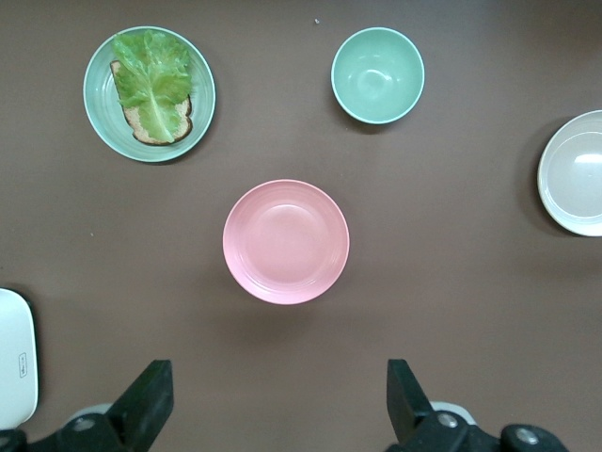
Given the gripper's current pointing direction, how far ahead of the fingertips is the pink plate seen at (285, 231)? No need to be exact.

43 centimetres

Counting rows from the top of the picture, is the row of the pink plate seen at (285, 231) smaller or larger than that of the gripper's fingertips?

smaller

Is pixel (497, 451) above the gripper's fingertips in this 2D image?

no

